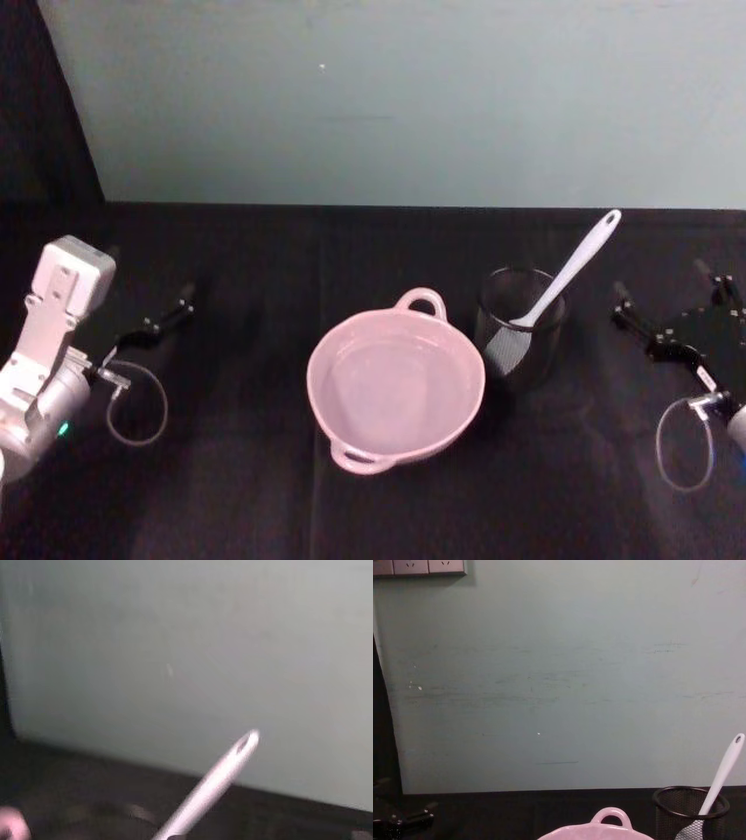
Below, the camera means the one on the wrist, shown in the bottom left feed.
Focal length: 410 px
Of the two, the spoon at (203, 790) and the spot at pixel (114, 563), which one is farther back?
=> the spot at pixel (114, 563)
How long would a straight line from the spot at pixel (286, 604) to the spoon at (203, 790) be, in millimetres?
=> approximately 542 millimetres
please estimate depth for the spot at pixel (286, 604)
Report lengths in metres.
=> approximately 0.701 metres
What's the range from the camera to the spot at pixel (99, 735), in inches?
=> approximately 37.4 inches
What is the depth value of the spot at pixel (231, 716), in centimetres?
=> approximately 81.2 centimetres
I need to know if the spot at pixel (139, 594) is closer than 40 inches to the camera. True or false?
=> true
